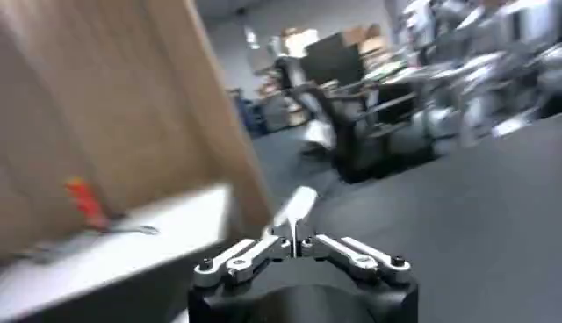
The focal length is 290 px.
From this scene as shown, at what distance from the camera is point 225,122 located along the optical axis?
1082 millimetres

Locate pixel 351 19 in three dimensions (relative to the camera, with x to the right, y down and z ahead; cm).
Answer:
(152.2, -297.2, 603.7)

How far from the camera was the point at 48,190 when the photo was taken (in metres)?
1.42

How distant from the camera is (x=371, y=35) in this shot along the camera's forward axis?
5.98 m

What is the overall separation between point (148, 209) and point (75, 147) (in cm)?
48.2

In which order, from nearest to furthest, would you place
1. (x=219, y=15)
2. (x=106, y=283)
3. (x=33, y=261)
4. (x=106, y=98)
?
(x=106, y=283), (x=33, y=261), (x=106, y=98), (x=219, y=15)

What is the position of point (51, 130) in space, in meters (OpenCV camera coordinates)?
(-1.028, -0.142, 1.299)

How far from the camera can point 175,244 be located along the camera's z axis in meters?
0.77

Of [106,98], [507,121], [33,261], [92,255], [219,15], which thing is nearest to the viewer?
[92,255]

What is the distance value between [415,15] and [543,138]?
2633 millimetres

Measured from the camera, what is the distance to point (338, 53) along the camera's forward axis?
7.670 feet

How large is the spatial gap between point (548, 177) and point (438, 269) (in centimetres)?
26.3

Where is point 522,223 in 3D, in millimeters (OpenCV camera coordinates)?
(329, 83, 389)

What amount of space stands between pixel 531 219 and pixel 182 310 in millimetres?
539

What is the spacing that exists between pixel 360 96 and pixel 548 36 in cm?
111.5

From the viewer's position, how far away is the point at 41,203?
1470 mm

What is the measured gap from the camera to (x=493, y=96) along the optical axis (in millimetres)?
2770

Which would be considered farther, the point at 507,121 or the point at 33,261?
the point at 507,121

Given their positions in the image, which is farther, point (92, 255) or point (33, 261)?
point (33, 261)

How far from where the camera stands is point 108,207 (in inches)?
54.29

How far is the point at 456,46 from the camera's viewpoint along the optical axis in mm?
1810

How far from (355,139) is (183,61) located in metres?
1.03
